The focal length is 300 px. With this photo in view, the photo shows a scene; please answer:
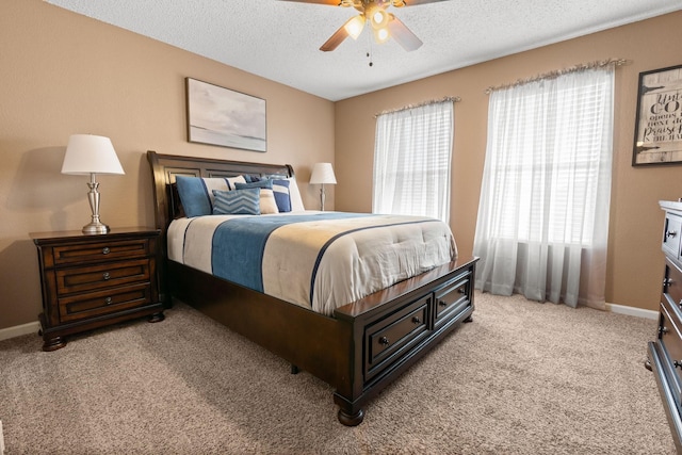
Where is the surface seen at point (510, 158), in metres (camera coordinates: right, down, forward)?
(1.79, -0.73, 3.19)

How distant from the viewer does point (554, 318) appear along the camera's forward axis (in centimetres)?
263

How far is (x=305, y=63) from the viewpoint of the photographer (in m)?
3.43

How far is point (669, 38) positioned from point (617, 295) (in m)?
2.17

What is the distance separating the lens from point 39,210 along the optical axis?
239 centimetres

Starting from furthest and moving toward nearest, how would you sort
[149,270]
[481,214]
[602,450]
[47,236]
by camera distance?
[481,214]
[149,270]
[47,236]
[602,450]

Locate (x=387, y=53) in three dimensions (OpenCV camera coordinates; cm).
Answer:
(49, -183, 320)

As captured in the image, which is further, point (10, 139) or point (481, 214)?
point (481, 214)

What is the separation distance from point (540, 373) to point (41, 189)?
378 cm

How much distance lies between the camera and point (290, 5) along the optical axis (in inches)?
94.3

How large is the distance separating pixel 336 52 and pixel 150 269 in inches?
108

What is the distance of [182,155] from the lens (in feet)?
10.5

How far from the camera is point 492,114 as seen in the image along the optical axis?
10.8ft

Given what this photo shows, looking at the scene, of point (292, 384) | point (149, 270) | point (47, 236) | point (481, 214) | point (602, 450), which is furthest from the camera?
point (481, 214)

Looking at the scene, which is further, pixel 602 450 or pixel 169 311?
pixel 169 311

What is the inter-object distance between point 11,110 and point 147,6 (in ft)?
4.19

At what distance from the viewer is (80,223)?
2.59 meters

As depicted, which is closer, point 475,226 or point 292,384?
point 292,384

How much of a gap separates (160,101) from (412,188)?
9.83ft

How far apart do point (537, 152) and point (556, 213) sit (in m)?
0.63

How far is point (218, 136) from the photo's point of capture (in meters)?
3.45

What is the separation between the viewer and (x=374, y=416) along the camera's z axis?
1450 mm

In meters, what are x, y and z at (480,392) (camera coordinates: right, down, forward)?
(0.74, 0.88, 1.62)
